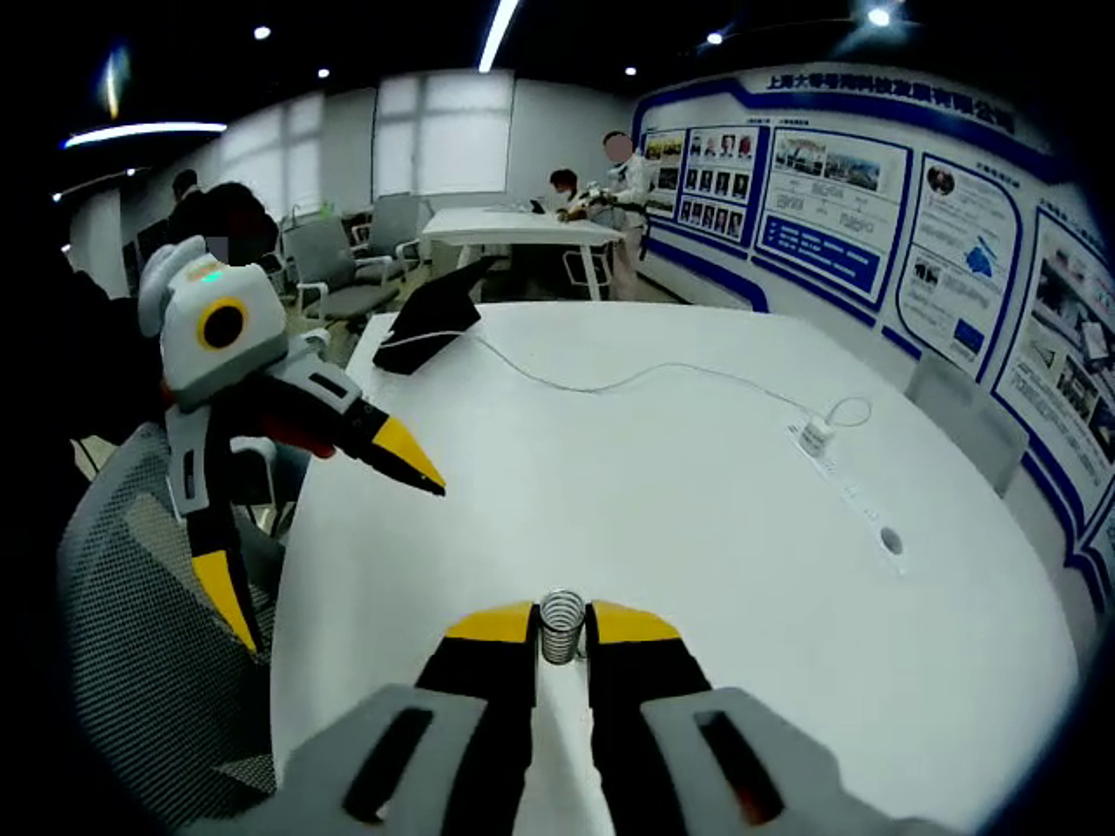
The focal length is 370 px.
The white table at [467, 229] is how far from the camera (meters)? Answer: 1.697 m.
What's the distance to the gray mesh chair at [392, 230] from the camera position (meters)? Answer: 2.195 m.
